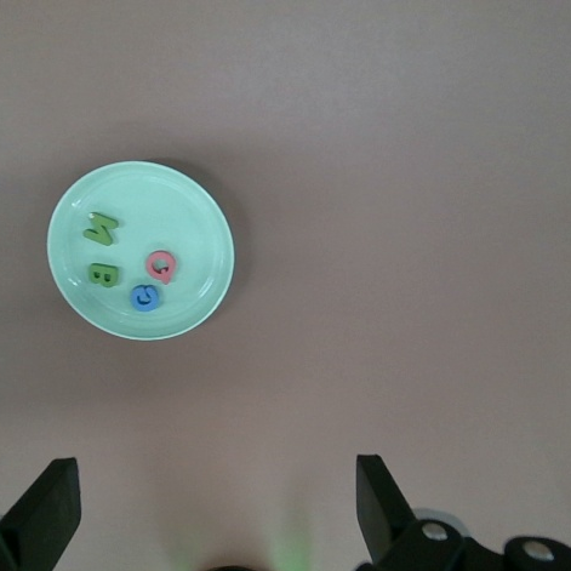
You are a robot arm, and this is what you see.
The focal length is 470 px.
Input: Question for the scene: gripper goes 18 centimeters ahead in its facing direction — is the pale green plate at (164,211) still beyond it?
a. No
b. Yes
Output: b.
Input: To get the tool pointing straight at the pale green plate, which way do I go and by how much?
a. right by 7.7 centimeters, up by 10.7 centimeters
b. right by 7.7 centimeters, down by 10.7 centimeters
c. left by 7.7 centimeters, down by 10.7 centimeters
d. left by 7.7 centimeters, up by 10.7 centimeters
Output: d.
